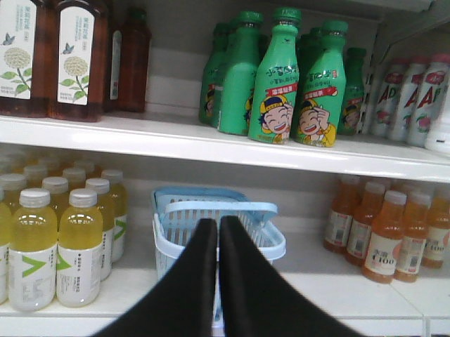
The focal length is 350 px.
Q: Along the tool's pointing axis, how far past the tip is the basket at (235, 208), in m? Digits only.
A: 0.341
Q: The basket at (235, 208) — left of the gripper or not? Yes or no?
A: no
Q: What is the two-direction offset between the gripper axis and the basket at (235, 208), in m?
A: right by 0.034, down by 0.187
